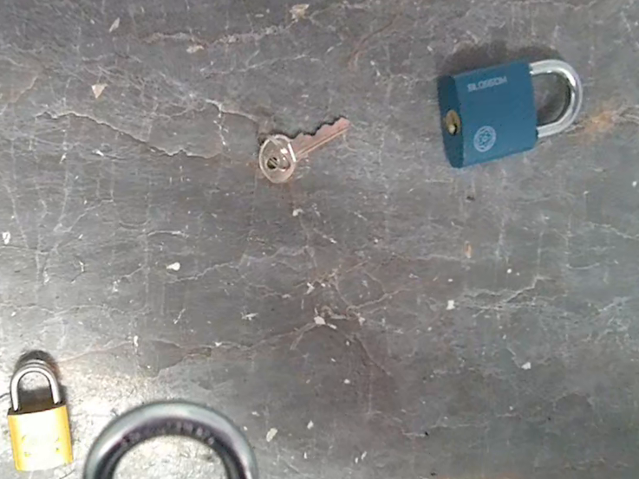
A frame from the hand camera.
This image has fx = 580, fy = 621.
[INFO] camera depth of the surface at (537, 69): 28.7 centimetres
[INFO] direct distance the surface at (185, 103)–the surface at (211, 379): 11.5 centimetres
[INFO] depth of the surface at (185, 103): 23.4 centimetres
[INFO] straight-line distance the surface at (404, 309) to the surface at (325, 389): 5.0 centimetres
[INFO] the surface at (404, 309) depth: 29.1 centimetres
